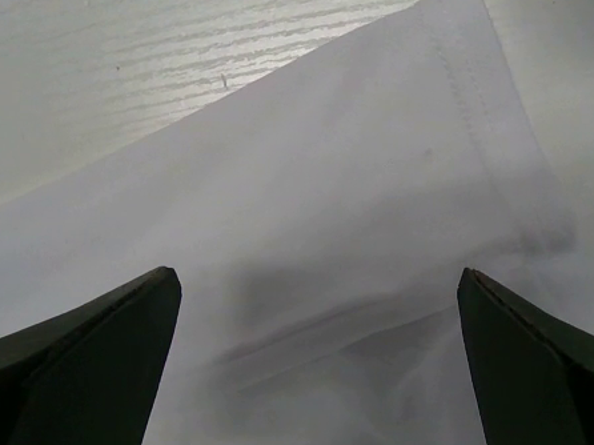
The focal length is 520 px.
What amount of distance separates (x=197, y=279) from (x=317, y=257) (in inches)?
1.77

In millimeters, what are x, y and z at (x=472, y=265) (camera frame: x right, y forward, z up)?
(61, 178, -15)

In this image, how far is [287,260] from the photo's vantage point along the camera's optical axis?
0.19 m

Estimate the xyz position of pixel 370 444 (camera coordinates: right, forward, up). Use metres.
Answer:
(0.028, 0.194, -0.083)

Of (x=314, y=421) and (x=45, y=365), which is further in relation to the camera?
(x=314, y=421)

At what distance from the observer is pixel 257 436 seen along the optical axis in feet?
0.66

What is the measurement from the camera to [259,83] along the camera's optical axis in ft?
0.59

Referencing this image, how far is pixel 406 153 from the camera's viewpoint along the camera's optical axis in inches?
6.93

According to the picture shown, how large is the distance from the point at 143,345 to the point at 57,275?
0.303 feet

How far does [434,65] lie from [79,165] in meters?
0.13

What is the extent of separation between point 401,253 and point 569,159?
65mm

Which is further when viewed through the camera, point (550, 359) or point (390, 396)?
point (390, 396)

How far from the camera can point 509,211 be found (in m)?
0.17

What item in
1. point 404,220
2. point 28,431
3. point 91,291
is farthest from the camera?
point 91,291

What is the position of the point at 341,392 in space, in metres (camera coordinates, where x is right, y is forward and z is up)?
(0.017, 0.192, -0.063)

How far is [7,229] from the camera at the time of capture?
202 millimetres

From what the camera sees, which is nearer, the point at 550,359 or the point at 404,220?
the point at 550,359

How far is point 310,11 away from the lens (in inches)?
6.86

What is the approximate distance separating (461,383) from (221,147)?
121 millimetres

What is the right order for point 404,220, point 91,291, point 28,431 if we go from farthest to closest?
point 91,291 → point 404,220 → point 28,431

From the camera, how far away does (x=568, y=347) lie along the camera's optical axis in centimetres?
8.6

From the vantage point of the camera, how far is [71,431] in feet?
0.31

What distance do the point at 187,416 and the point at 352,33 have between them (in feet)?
0.50
